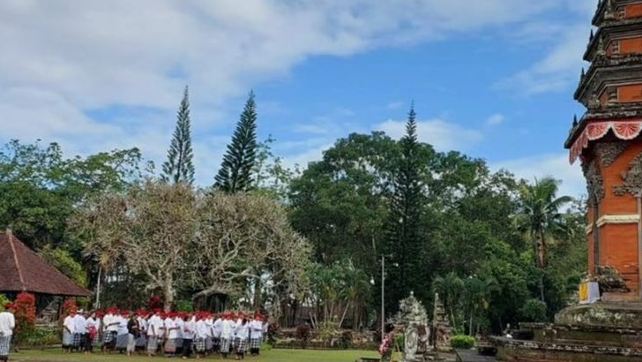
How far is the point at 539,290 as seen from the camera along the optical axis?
4360cm

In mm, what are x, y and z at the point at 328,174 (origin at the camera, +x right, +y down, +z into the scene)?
(540, -429, 46668)

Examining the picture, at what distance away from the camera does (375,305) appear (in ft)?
138

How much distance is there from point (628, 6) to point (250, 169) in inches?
1098

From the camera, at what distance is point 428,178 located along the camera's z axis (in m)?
45.7

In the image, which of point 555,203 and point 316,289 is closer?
point 316,289

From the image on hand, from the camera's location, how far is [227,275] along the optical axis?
2873 centimetres

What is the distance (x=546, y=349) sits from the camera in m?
13.0

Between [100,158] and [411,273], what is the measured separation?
19417 millimetres

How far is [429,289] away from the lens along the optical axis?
40334 mm

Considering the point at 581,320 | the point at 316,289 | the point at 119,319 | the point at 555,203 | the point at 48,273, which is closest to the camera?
the point at 581,320

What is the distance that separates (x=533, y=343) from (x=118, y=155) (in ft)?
112

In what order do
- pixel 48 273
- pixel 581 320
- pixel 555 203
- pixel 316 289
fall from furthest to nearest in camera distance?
1. pixel 555 203
2. pixel 316 289
3. pixel 48 273
4. pixel 581 320

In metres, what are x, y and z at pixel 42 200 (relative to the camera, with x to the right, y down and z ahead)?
(-14.92, 1.09, 38.79)

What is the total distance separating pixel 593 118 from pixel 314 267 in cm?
2430

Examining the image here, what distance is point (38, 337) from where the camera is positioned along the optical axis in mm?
21808

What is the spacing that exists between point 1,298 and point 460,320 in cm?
2721

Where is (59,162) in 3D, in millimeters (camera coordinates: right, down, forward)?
(-15021, -1020, 41536)

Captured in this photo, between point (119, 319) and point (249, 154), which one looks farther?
point (249, 154)

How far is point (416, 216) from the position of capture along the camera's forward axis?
3986 centimetres

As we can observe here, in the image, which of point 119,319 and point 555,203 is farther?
point 555,203

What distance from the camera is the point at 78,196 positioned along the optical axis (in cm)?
4034

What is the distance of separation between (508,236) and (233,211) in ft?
80.4
